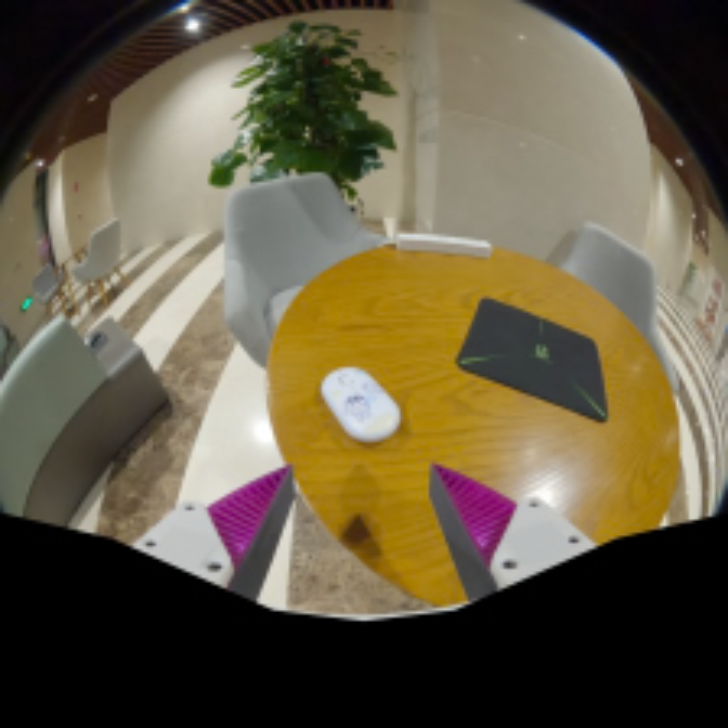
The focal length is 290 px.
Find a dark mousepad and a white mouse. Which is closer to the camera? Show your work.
Dark mousepad: pixel (534, 349), depth ≈ 37.6 cm
White mouse: pixel (359, 404), depth ≈ 28.3 cm
Depths: 28.3 < 37.6
Closer to the camera: white mouse
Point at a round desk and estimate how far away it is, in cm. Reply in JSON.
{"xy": [440, 391], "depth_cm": 32.6}
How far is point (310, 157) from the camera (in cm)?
115.6
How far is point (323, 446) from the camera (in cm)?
27.5
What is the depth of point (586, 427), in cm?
27.4
